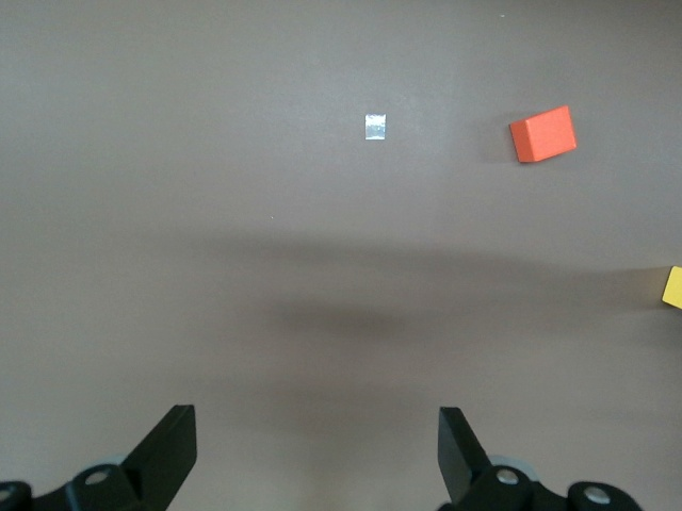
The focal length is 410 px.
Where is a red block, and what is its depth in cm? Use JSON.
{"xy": [544, 135], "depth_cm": 45.9}
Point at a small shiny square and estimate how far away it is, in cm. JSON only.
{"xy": [375, 121], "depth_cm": 50.3}
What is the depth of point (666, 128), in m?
0.497
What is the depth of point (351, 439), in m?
0.610
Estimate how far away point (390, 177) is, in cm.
51.8
